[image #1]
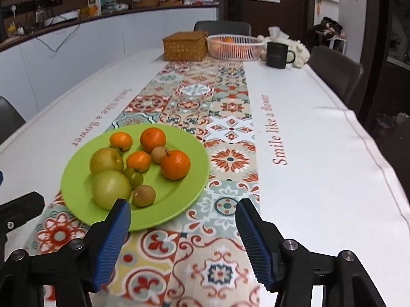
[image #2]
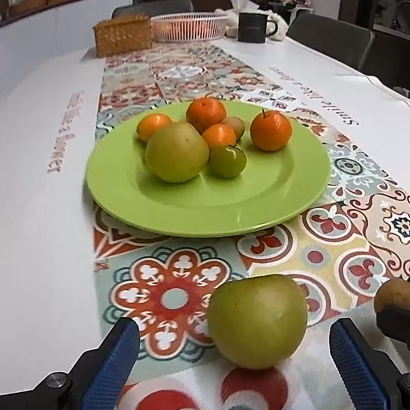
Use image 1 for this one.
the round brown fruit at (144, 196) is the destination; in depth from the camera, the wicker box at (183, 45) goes closer
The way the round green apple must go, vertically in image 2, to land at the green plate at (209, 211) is up.
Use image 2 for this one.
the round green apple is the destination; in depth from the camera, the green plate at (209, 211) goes closer
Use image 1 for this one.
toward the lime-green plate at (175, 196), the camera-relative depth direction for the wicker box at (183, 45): closer
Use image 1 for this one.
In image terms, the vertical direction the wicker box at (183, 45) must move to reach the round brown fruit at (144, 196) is down.
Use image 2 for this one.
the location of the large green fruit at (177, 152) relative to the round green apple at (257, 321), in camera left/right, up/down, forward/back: 52 millimetres left, 100 millimetres up and 87 millimetres forward
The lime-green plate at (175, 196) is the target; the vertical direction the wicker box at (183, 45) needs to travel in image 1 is down.
